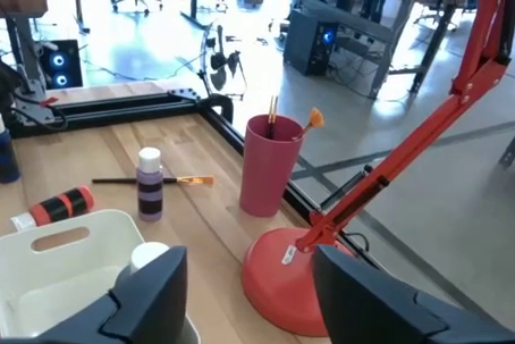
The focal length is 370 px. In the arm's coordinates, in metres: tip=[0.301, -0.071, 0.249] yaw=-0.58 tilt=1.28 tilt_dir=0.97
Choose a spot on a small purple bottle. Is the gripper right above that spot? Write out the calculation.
Small purple bottle: at (149, 157)
Where the gripper would land: below the picture
Gap right in the picture ≈ -0.093 m
Gap up in the picture ≈ 0.311 m
Picture right, in the arm's axes = (cos(yaw), sin(yaw)) = (cos(-0.58), sin(-0.58)) = (0.836, -0.548)
Picture up, in the arm's axes = (-sin(yaw), cos(yaw)) = (0.548, 0.836)
Move = gap right * picture right + gap up * picture up = -0.093 * (0.836, -0.548) + 0.311 * (0.548, 0.836) = (0.093, 0.311) m
Goal = tip + move = (0.301, -0.071) + (0.093, 0.311) = (0.394, 0.240) m
Length of the move = sqrt(0.093^2 + 0.311^2) = 0.325 m
Lined up (within 0.02 m)? 0.325 >= 0.02, so no
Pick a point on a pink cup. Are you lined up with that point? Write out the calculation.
Pink cup: at (269, 153)
Where the gripper would land: below the picture
Gap right in the picture ≈ 0.056 m
Gap up in the picture ≈ 0.333 m
Picture right, in the arm's axes = (cos(yaw), sin(yaw)) = (cos(-0.58), sin(-0.58)) = (0.836, -0.548)
Picture up, in the arm's axes = (-sin(yaw), cos(yaw)) = (0.548, 0.836)
Move = gap right * picture right + gap up * picture up = 0.056 * (0.836, -0.548) + 0.333 * (0.548, 0.836) = (0.229, 0.248) m
Goal = tip + move = (0.301, -0.071) + (0.229, 0.248) = (0.530, 0.177) m
Length of the move = sqrt(0.229^2 + 0.248^2) = 0.338 m
Lined up (within 0.02 m)? 0.338 >= 0.02, so no
